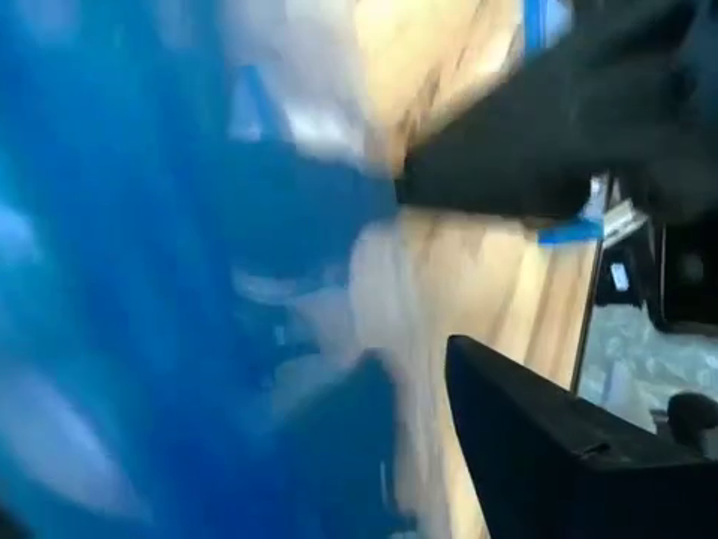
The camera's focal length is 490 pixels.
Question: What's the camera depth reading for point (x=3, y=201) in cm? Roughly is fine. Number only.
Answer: 9

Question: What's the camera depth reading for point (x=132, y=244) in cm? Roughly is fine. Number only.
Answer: 11

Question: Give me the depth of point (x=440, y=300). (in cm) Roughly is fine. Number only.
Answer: 22

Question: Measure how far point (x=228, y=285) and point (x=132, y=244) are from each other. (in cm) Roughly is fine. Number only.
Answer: 3

